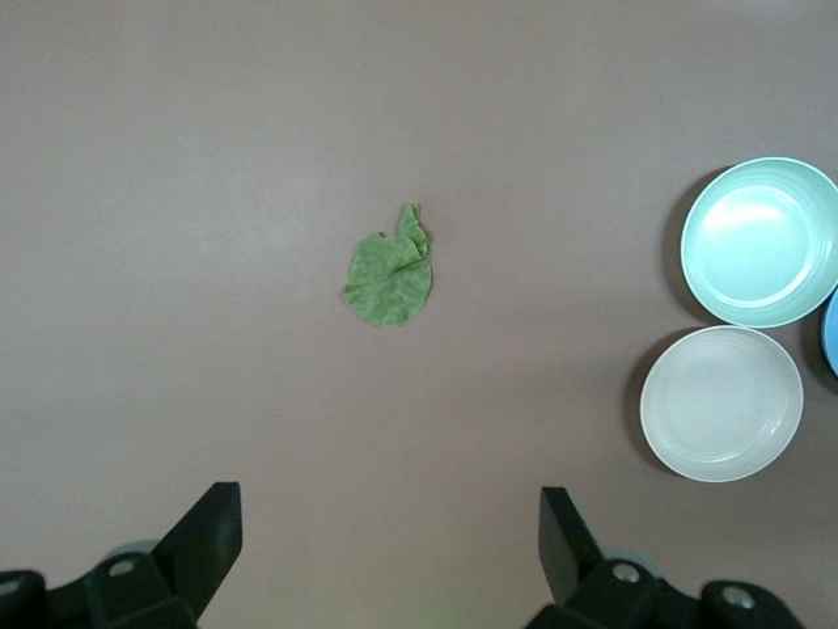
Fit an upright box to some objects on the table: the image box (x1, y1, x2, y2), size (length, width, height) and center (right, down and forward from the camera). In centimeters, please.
1. green leaf: [343, 204, 432, 328], [13.6, 10.6, 2.1], [-2.9, -4.9, 61.6] cm

